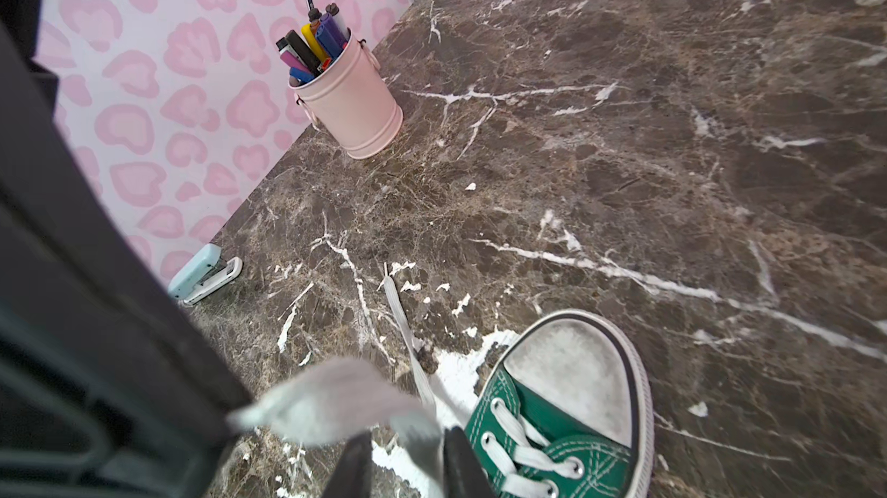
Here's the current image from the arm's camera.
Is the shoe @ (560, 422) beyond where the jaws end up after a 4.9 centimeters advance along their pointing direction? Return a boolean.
True
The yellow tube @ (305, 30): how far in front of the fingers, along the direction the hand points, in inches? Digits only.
15.5
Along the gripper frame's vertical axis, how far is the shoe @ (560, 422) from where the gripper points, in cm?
7.9 down
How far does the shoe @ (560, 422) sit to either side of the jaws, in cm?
8.4 to the right
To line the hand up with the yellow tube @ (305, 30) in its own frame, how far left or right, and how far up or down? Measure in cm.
10.5 to the left, 10.3 up
